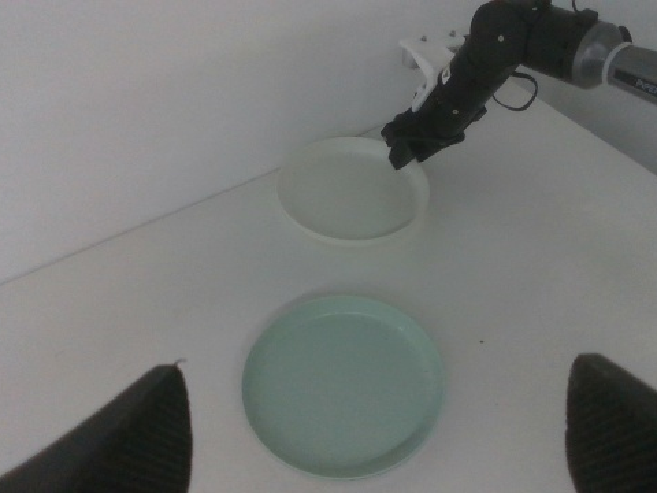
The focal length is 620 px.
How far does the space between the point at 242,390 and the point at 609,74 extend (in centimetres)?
41.0

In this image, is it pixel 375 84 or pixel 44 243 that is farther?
pixel 375 84

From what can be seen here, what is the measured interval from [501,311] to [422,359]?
106 millimetres

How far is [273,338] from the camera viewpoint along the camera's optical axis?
610 mm

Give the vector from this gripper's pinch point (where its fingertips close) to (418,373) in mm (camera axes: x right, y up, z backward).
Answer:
(74, -91, -464)

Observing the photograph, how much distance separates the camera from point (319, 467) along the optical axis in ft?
1.722

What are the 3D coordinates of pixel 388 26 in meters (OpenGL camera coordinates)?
(0.071, 0.263, -0.742)

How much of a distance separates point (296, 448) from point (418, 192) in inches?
13.37

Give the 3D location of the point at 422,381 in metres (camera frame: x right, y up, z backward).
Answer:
(0.088, -0.127, -0.576)

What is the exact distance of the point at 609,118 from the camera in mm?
975

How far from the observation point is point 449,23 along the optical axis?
0.795 m

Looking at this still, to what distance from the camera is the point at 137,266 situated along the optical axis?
2.248 feet

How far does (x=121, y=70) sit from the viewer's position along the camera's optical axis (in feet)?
1.950

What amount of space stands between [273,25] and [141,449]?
0.615 m

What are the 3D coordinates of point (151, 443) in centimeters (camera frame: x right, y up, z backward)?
(-2.8, -3.1, -10.1)

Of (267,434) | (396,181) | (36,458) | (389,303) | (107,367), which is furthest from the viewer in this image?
(396,181)

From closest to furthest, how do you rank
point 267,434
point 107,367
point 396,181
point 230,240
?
1. point 267,434
2. point 107,367
3. point 230,240
4. point 396,181

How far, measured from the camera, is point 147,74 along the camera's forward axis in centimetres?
61.1

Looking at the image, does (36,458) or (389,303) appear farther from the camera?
(389,303)

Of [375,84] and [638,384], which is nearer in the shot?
[638,384]

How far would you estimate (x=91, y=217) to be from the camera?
682mm

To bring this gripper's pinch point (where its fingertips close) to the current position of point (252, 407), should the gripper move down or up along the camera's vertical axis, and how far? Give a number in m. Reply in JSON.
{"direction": "down", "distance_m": 0.116}

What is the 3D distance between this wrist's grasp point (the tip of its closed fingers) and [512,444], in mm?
468

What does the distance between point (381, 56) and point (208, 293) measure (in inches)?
14.14

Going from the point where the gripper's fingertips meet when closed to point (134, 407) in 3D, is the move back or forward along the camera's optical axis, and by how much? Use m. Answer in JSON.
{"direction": "back", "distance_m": 0.020}

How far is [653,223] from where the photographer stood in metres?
0.708

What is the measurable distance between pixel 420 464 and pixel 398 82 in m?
0.496
